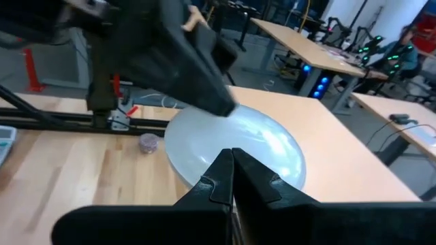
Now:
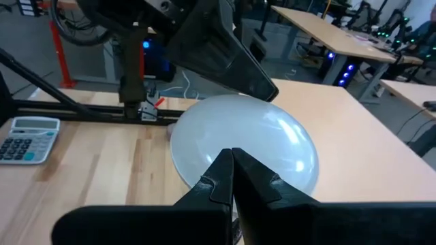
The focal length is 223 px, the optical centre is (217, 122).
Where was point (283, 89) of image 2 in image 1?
[262, 99]
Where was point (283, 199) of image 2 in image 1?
on the gripper
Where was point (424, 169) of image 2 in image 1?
[392, 179]
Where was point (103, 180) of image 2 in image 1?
[64, 195]
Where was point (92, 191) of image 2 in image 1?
[49, 208]
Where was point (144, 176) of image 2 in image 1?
[112, 191]
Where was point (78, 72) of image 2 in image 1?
[47, 76]
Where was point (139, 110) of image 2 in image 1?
[109, 119]
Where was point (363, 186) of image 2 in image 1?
[337, 197]
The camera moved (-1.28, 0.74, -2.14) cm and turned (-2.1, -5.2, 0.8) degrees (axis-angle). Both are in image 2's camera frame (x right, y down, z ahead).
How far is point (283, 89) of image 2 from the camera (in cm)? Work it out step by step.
Same point in image 1: (262, 99)
Lens distortion: small
Corrected for the turn = (262, 99) rotated by (2.1, 5.2, -0.8) degrees = (283, 89)
Parallax in x = 283 - 283 = 0 px, too small to triangulate
Depth: about 120.2 cm
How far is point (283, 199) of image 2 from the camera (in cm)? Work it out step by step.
Same point in image 1: it moves with the camera, so can't triangulate
Depth: about 6.1 cm
